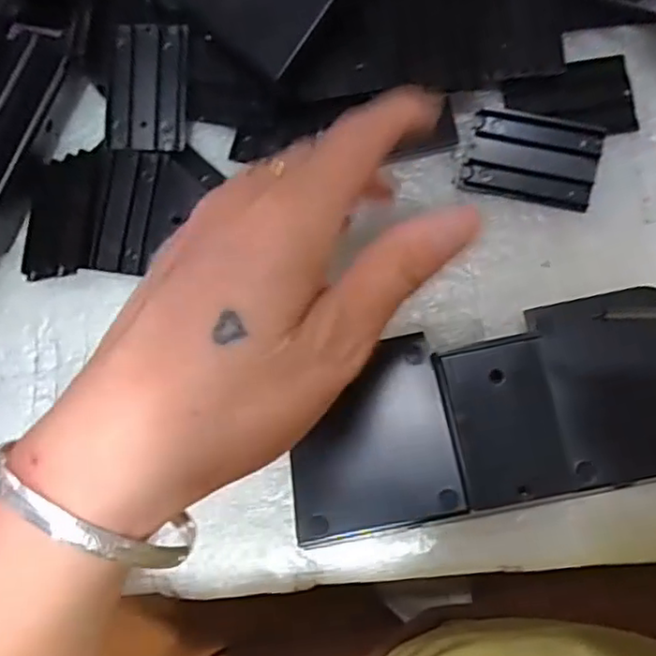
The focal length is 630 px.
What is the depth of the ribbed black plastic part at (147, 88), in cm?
27.5
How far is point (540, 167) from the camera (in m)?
0.265
